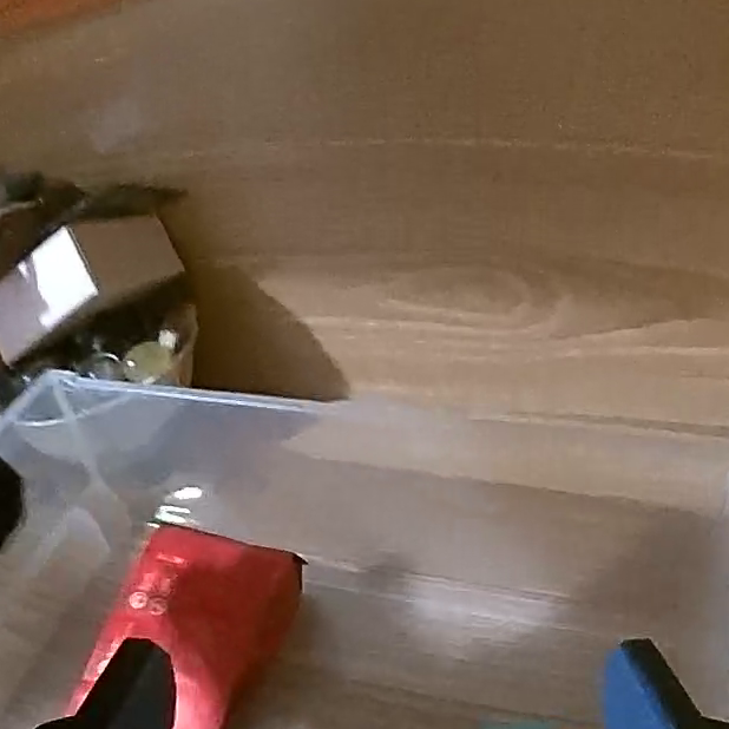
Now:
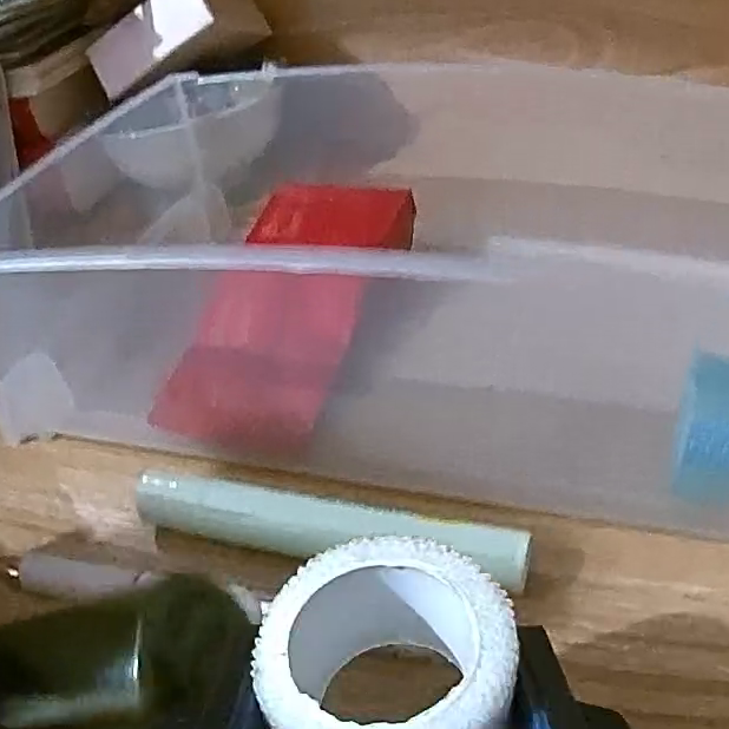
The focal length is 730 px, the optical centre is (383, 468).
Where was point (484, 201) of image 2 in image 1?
[386, 545]
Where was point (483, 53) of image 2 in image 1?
[417, 302]
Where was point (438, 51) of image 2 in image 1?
[366, 297]
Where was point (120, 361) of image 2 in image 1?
out of view
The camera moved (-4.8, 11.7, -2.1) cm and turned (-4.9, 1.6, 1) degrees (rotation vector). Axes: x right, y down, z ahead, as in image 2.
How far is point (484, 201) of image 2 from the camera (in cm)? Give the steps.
Same point in image 1: (386, 545)
Lens distortion: too large to triangulate
Depth ≈ 28.6 cm
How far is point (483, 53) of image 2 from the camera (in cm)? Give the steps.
Same point in image 1: (417, 302)
Lens distortion: too large to triangulate
Depth ≈ 33.9 cm
